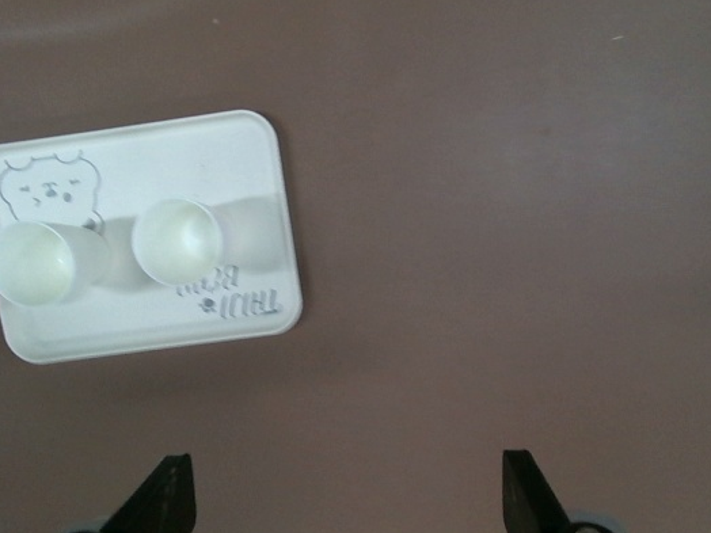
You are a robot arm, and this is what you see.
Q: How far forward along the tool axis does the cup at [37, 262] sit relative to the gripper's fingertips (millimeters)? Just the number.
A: 297
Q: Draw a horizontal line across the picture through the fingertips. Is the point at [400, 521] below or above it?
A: below
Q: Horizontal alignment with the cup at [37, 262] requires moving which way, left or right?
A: left
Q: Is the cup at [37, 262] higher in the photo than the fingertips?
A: yes
